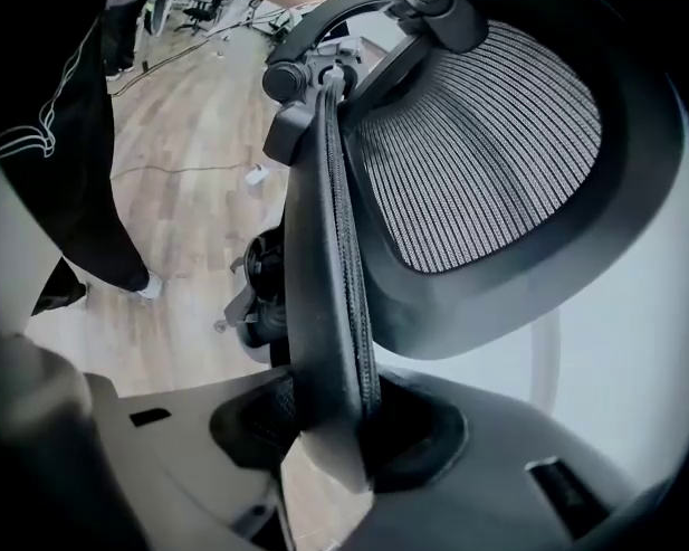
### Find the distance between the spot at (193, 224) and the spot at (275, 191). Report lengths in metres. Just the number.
0.642

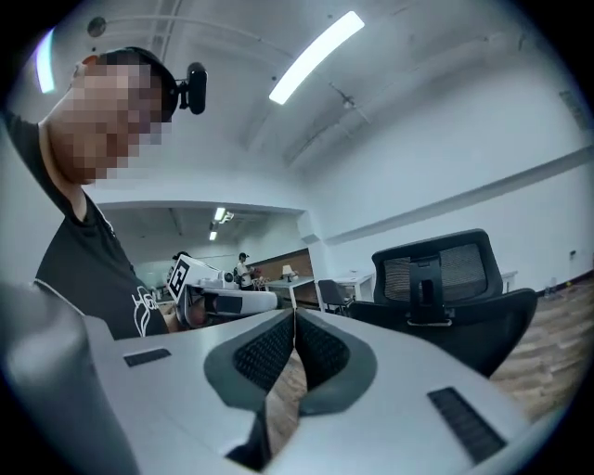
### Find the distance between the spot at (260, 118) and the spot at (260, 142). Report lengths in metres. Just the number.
0.411

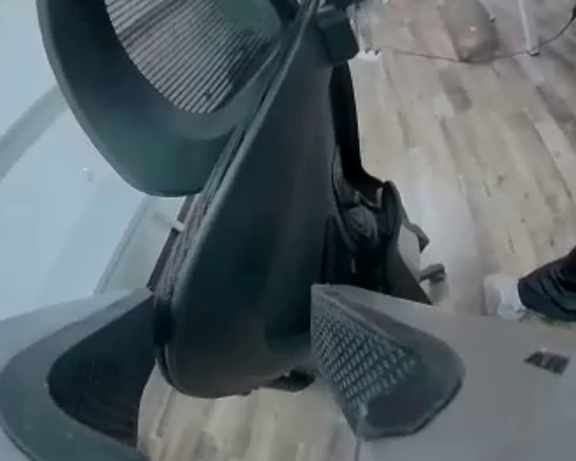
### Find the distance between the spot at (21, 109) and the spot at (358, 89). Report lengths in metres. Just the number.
2.209

